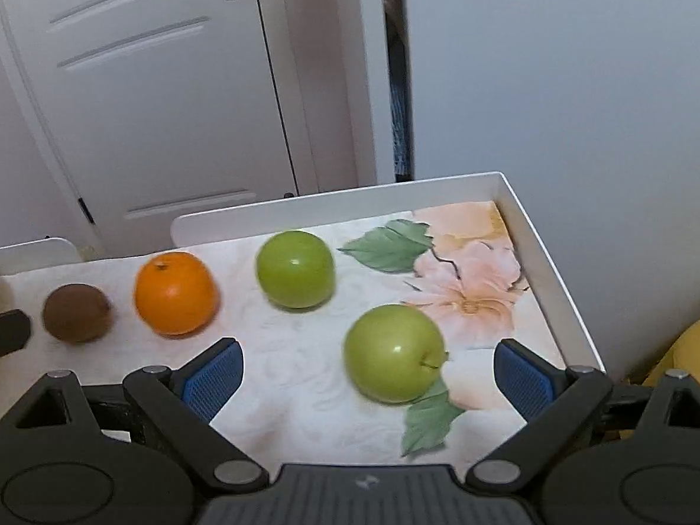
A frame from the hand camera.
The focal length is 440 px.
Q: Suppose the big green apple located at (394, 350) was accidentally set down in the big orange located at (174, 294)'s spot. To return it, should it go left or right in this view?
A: right
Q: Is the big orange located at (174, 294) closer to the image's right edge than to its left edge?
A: no
